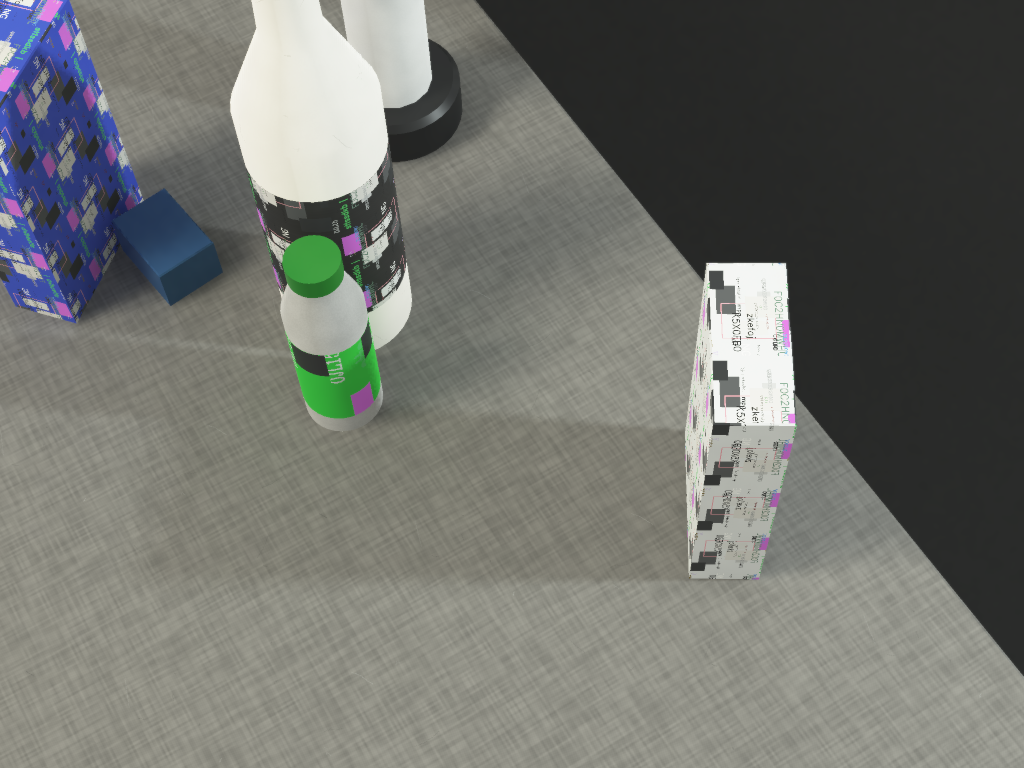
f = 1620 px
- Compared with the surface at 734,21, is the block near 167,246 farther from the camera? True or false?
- False
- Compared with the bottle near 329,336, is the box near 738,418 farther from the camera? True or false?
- False
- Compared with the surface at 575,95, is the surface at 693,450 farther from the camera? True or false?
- False
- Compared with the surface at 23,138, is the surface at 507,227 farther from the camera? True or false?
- True
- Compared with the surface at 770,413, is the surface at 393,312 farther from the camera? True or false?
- True
